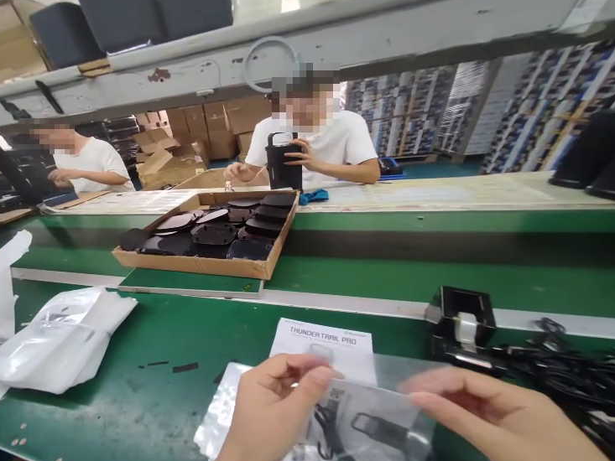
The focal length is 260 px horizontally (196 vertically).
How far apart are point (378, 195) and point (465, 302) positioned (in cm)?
61.2

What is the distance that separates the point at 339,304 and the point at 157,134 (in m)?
4.965

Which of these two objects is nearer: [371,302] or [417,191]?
[371,302]

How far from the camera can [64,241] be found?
3.189ft

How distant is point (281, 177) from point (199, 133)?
4677mm

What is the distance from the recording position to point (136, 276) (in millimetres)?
482

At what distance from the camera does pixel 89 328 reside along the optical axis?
31.5 cm

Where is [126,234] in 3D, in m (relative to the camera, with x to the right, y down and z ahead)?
(-0.432, 0.011, 0.549)

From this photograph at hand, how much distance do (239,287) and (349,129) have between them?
34.93 inches

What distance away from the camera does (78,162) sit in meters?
1.233

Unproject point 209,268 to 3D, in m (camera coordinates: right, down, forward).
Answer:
(-0.177, 0.094, 0.456)

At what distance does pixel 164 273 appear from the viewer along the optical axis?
1.606 feet

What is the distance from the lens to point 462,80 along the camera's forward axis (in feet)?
11.616

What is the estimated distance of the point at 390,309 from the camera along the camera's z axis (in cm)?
45.2

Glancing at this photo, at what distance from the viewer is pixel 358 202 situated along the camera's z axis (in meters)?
0.875

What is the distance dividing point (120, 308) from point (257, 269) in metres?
0.251

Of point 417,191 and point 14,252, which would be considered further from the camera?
point 417,191

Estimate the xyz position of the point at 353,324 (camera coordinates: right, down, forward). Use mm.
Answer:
(64, 183, 414)

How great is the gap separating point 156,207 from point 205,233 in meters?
0.500

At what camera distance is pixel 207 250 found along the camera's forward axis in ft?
1.668
